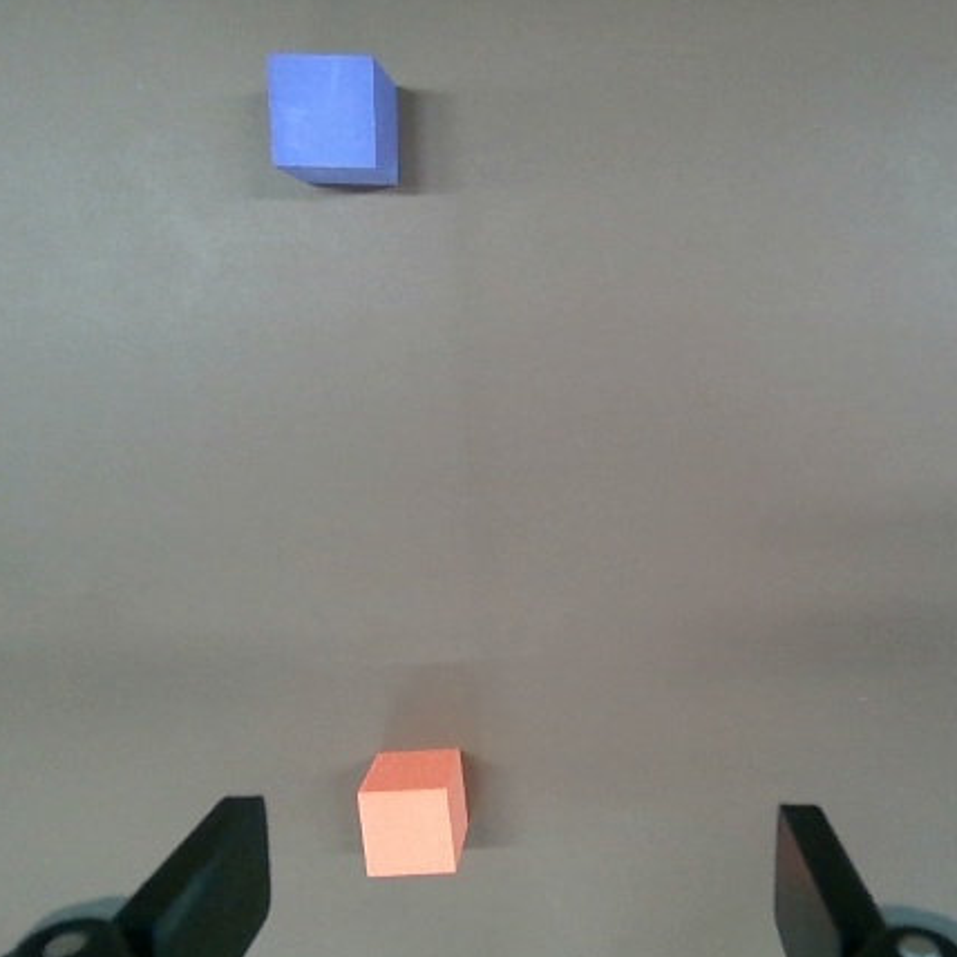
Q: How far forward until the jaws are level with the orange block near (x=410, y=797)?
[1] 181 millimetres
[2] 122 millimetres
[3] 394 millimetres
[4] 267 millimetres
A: [3]
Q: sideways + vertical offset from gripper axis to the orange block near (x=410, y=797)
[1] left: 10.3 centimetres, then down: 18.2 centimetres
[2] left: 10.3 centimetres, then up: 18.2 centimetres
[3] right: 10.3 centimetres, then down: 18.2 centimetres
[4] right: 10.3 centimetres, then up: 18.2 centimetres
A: [1]
